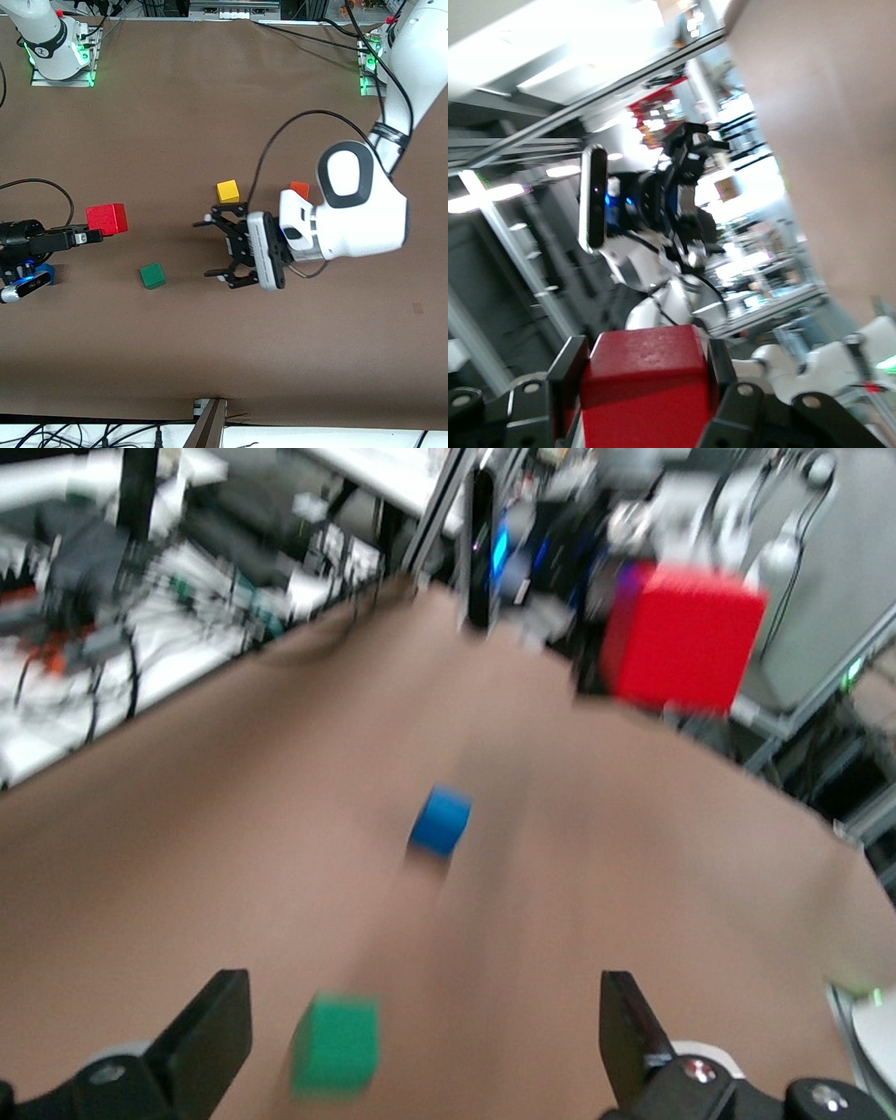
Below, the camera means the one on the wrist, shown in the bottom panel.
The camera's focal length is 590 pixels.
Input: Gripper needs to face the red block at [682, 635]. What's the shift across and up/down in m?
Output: 0.111 meters to the right, then 0.110 meters up
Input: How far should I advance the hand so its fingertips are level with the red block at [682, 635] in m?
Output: Approximately 0.121 meters
